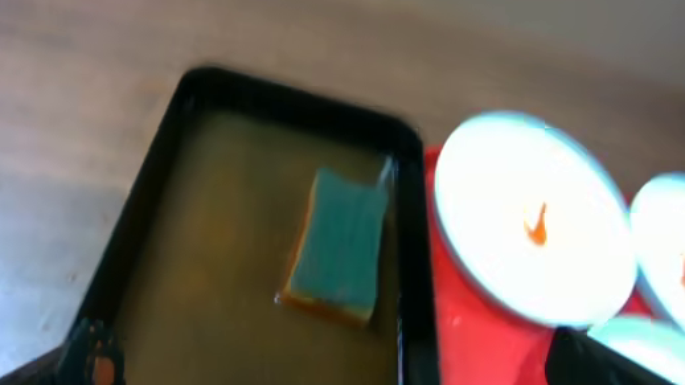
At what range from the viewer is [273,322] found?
258 millimetres

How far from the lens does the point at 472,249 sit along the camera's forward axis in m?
0.325

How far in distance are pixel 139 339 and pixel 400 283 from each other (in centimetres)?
16.6

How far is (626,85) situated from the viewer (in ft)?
1.995

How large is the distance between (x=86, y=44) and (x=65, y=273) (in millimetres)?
206

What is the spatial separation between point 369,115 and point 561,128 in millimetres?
273

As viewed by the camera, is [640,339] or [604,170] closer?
[640,339]

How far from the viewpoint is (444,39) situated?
529mm

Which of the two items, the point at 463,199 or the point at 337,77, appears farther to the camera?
the point at 337,77

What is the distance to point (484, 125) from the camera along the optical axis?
37.4 centimetres

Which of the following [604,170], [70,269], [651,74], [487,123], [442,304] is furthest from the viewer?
[651,74]

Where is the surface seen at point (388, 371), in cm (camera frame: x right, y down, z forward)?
(2.8, 10.9, 26.1)

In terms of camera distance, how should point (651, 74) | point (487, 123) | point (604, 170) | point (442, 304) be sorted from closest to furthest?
1. point (442, 304)
2. point (487, 123)
3. point (604, 170)
4. point (651, 74)

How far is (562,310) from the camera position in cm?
31.5

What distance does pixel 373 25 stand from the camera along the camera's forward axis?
0.496m

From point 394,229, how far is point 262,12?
276 mm

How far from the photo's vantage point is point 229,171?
1.025ft

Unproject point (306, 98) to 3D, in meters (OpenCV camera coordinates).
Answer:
(-0.028, -0.072, 0.329)

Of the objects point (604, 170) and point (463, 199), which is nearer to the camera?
point (463, 199)

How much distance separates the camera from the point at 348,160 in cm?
35.5

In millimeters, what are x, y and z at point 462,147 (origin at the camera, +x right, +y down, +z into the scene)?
(99, -37, 358)

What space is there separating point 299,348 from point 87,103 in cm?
23.4

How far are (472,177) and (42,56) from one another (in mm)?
356
